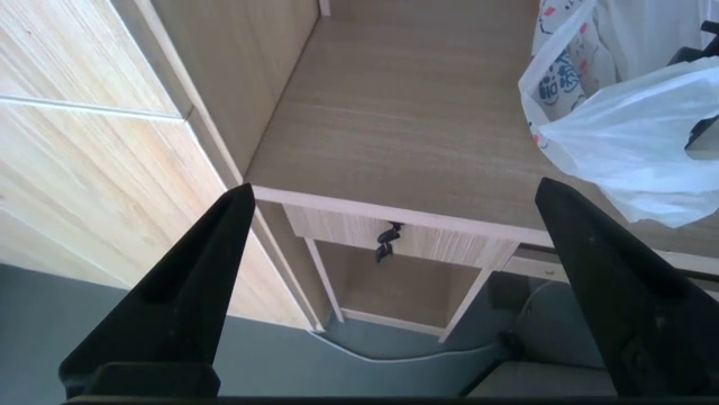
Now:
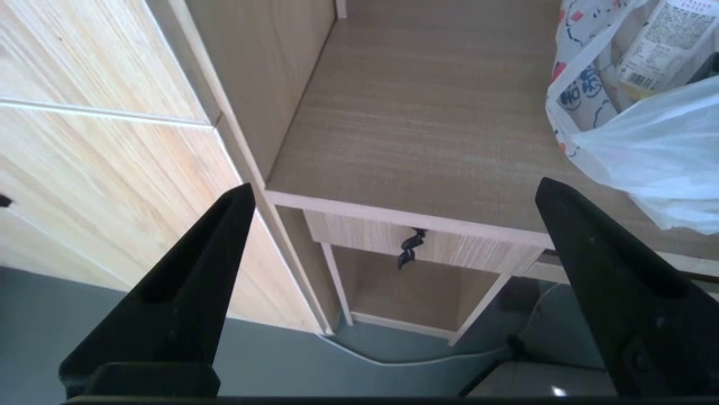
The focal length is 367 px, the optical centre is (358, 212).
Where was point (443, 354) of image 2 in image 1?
[433, 351]
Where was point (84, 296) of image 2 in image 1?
[79, 293]
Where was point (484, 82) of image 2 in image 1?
[464, 78]
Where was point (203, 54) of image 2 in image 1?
[171, 48]
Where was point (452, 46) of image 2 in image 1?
[433, 43]
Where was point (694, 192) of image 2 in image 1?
[660, 184]
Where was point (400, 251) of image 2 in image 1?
[377, 245]
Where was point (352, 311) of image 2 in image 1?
[342, 307]
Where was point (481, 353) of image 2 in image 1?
[471, 350]
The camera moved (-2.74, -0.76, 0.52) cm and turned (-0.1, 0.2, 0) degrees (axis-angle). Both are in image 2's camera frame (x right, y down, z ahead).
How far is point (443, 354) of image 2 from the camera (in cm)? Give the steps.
Match in image 1: (433, 351)
Lens distortion: small
Corrected for the turn = (433, 351) rotated by (0.1, -0.2, 0) degrees = (432, 350)
Disparity in x = 432 - 443 = -11 px
Pixels from centre = 432 - 358 = 74 px
Depth = (focal length × move right - pixels from centre × move ahead) / disparity = (367 × (-2.74) - 74 × 0.52) / (-11) = (-1005.58 - 38.48) / (-11) = -1044.06 / (-11) = 94.9 cm
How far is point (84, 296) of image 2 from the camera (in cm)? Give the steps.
Match in image 1: (79, 293)
Lens distortion: small
Corrected for the turn = (79, 293) rotated by (0.1, -0.2, 0) degrees = (77, 293)
Disparity in x = 77 - 84 = -7 px, too small to triangulate
Depth ≈ 113.9 cm
